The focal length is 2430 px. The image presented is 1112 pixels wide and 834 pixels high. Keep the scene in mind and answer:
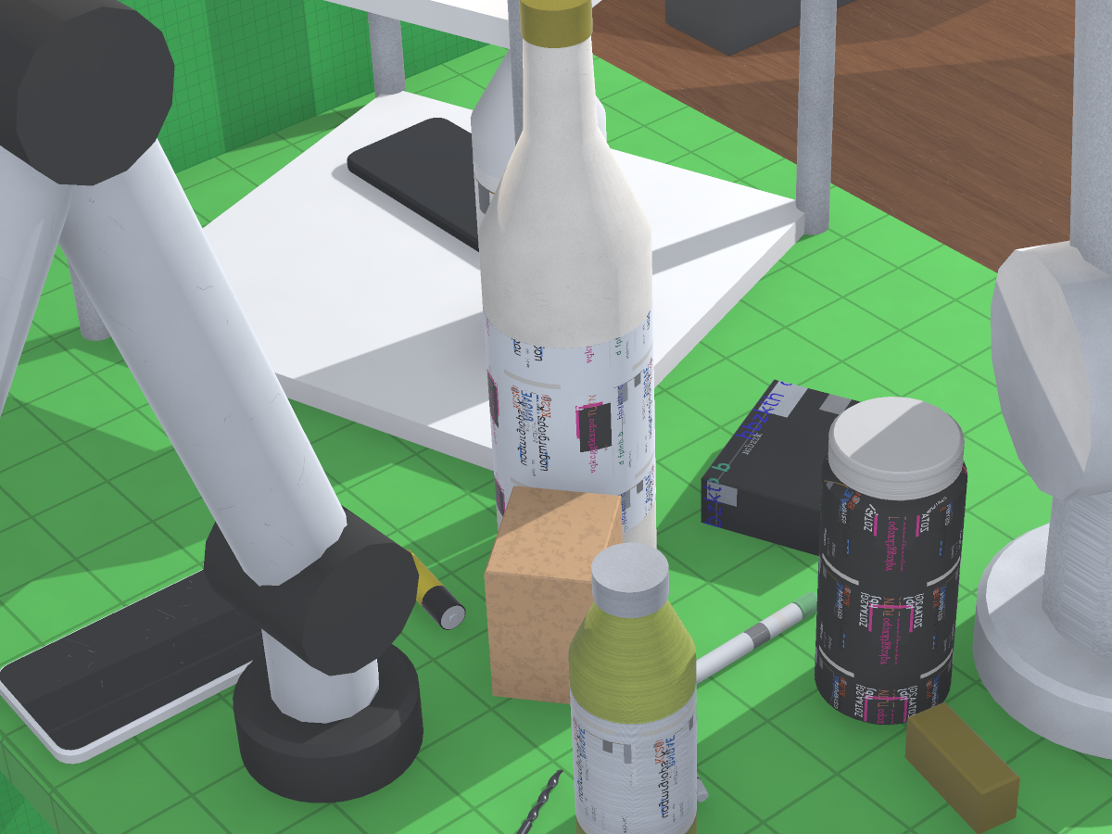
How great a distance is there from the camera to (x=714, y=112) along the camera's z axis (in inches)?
110.79

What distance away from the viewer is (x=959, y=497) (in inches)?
39.70

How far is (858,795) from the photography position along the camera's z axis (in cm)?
104.2

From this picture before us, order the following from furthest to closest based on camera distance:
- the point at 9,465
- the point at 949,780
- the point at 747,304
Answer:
the point at 747,304
the point at 9,465
the point at 949,780

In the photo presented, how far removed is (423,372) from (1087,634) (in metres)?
0.395

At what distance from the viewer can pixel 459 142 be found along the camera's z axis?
145.7 centimetres

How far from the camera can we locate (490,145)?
1209 mm

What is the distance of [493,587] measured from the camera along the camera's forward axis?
1.060 m

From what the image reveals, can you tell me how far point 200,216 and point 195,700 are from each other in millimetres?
426

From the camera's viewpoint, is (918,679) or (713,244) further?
(713,244)

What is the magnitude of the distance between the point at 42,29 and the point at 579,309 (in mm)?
331

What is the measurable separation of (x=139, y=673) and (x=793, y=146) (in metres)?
1.751

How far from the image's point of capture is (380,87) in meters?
1.523

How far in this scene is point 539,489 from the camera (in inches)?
43.30

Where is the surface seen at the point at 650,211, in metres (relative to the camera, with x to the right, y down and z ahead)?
(0.054, -0.118, 1.401)

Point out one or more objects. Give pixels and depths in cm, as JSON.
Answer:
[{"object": "box", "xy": [774, 468], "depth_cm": 118.0}]

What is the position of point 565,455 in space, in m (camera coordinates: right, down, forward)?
(0.004, 0.017, 1.091)

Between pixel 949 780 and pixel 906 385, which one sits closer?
pixel 949 780
